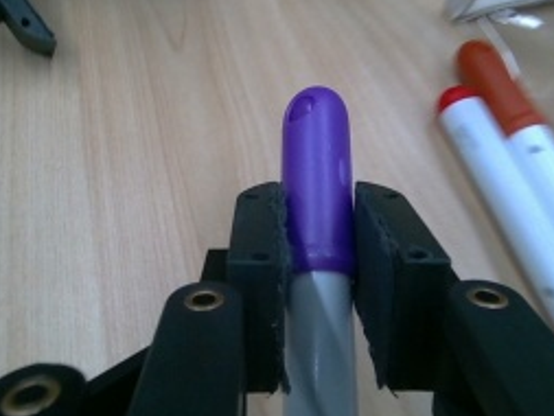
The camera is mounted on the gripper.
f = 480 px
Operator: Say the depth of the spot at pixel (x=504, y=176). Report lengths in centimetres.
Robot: About 15.1 cm.
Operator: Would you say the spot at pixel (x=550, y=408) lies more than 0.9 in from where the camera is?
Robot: Yes.
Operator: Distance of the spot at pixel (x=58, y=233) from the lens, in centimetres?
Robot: About 15.5 cm.
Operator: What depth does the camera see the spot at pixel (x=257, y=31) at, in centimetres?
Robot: About 20.5 cm.
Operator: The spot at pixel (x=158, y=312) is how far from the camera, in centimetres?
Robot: About 14.2 cm.
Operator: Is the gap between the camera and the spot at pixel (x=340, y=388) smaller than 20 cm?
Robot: Yes.
